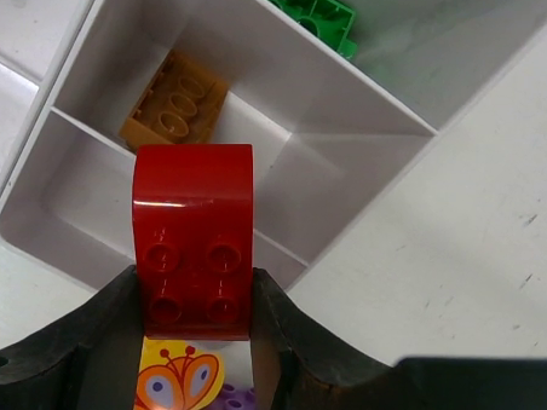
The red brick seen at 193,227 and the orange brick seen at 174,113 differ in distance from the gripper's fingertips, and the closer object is the red brick.
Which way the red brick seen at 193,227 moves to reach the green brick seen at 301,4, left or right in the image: right.
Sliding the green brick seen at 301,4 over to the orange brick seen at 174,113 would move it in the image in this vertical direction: down.
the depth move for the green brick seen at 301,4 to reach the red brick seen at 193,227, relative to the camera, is closer
